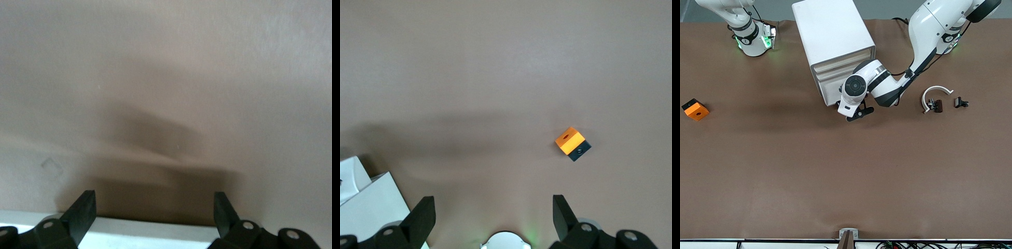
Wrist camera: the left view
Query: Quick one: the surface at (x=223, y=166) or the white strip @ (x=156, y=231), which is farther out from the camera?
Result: the white strip @ (x=156, y=231)
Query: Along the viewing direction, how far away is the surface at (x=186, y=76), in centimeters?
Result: 17.5 centimeters
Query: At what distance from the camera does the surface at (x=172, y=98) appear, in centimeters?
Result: 18.6 centimeters
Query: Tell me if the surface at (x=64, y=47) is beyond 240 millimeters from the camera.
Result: nope
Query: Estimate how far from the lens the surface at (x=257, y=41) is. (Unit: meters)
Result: 0.159 meters
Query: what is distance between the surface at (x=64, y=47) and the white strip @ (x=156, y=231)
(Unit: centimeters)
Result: 22.5 centimeters
